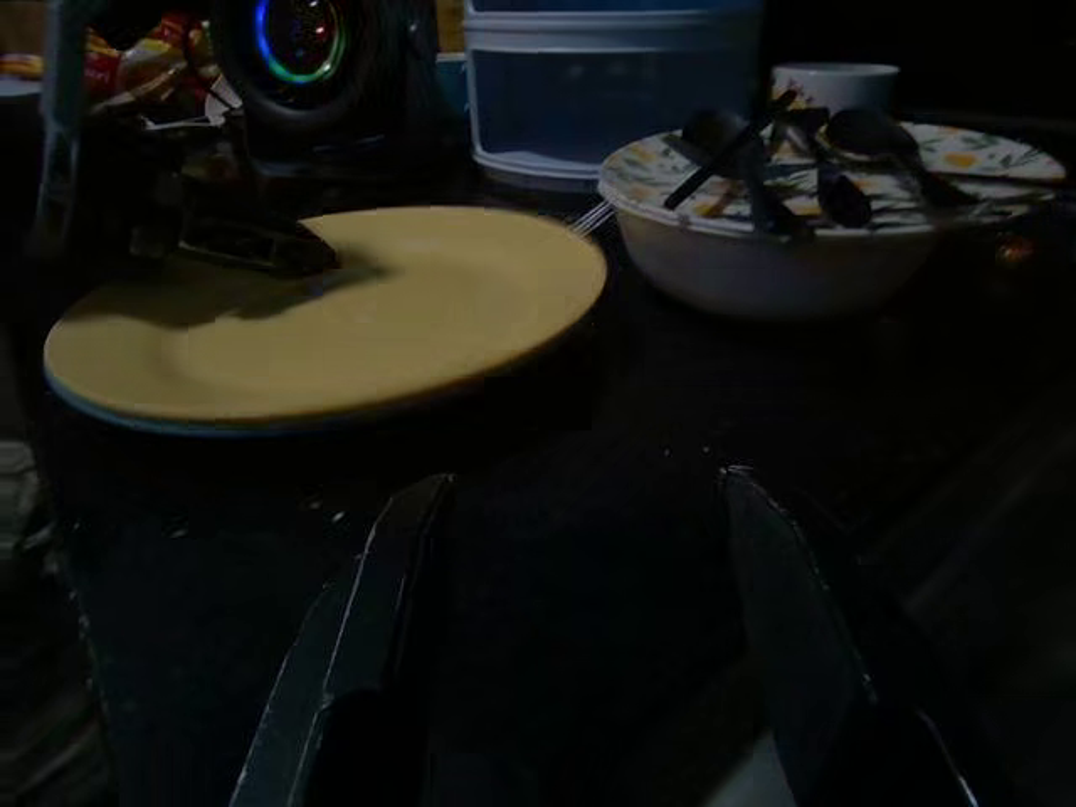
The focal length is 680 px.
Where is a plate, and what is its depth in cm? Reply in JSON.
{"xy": [337, 311], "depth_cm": 28.6}
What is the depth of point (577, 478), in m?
0.201
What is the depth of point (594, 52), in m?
0.447
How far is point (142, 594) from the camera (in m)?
0.164
